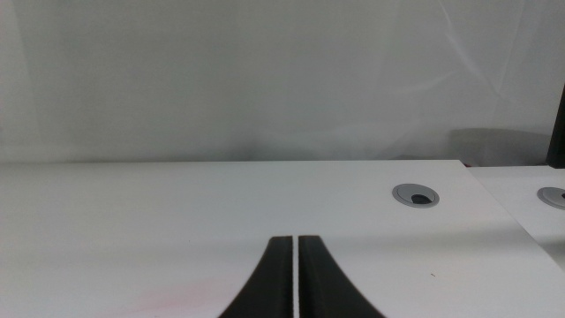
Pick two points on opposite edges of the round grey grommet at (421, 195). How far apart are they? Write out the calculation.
Real size: about 5.8 cm
Edges: (392, 192), (439, 198)
Apparent size = sqrt((439 - 392)^2 + (198 - 192)^2) = 47 px
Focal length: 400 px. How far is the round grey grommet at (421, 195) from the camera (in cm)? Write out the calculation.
Depth = focal length * real size / apparent size = 400 * 5.8 / 47 = 49.4 cm
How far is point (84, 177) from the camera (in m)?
0.551
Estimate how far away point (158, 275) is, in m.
0.377
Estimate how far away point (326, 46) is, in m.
0.554
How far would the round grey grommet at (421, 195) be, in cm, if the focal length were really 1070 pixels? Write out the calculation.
Depth = focal length * real size / apparent size = 1070 * 5.8 / 47 = 132.0 cm
